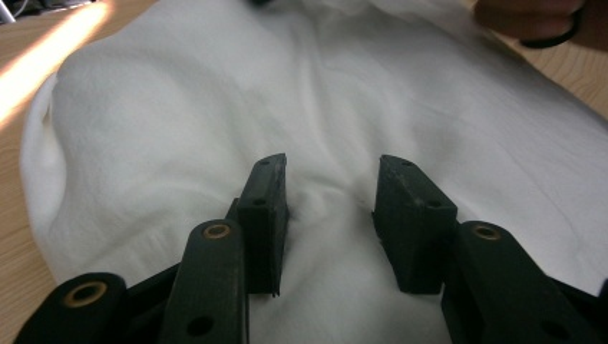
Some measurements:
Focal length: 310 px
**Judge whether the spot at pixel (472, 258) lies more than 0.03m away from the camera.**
Yep.

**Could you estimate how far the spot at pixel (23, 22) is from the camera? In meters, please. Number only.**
0.303

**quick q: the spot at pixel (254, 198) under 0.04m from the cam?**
Nope.

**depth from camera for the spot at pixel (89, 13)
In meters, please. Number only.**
0.319

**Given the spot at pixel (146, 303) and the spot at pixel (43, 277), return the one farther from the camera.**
spot at pixel (43, 277)

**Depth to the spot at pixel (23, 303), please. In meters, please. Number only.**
0.141

